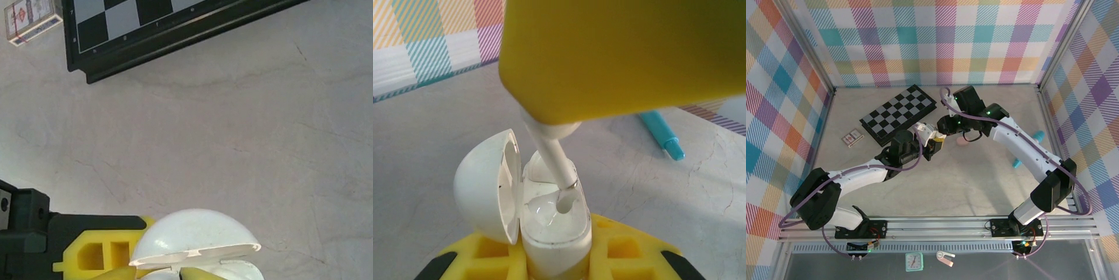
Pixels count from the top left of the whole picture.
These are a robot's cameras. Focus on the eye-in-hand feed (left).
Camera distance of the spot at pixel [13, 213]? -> The depth is 14.5 cm.
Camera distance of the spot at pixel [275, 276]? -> The depth is 30.4 cm.
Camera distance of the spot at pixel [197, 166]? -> The depth is 35.2 cm.
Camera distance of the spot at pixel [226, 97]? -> The depth is 35.9 cm.
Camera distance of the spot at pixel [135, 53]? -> The depth is 38.4 cm.
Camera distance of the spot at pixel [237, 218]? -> The depth is 32.7 cm.
